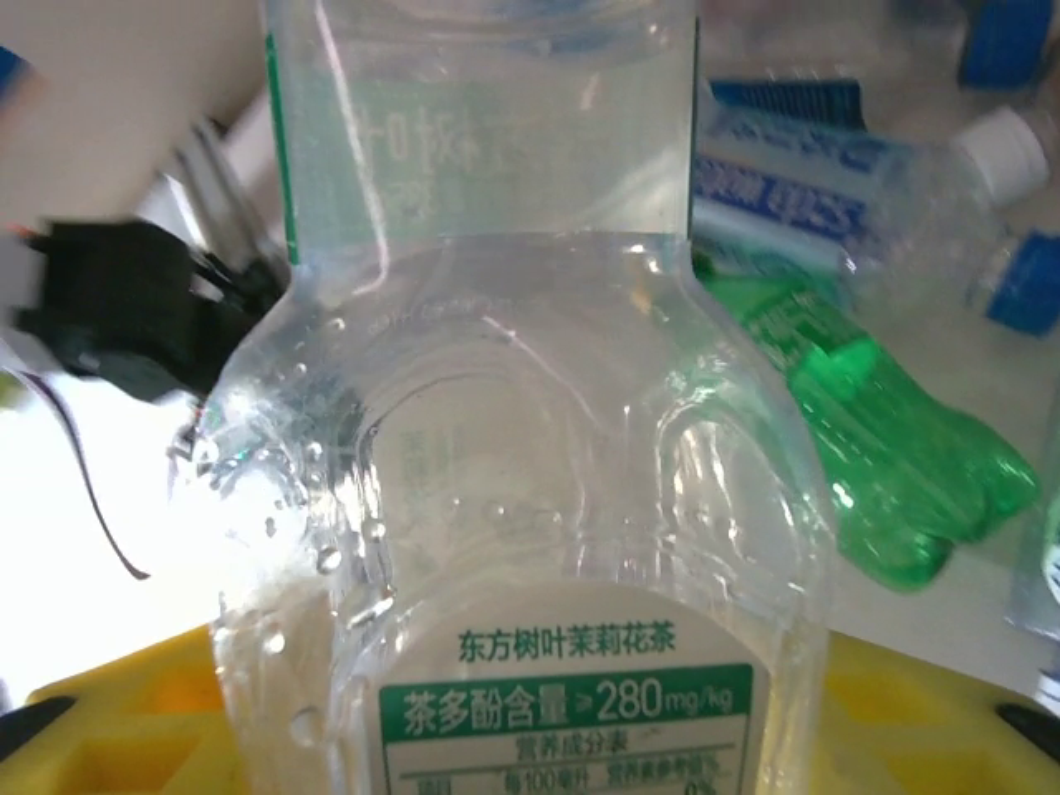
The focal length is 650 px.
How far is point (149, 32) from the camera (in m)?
0.544
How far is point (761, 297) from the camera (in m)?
0.237
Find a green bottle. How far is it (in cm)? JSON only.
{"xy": [925, 481], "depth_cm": 20.0}
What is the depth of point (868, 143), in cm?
23.1
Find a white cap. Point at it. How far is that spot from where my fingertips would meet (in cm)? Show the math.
Where the fingertips would meet: pixel (536, 630), depth ≈ 9.4 cm
White cap: pixel (1002, 144), depth ≈ 22.0 cm
Forward = object depth - fingertip depth = 22.0 - 9.4 = 12.6 cm
Right of the fingertips ≈ 16.1 cm
Down from the fingertips ≈ -12.0 cm
Straight-line distance = √(forward² + right² + down²) = √(12.6² + 16.1² + (-12.0)²) = 23.7 cm
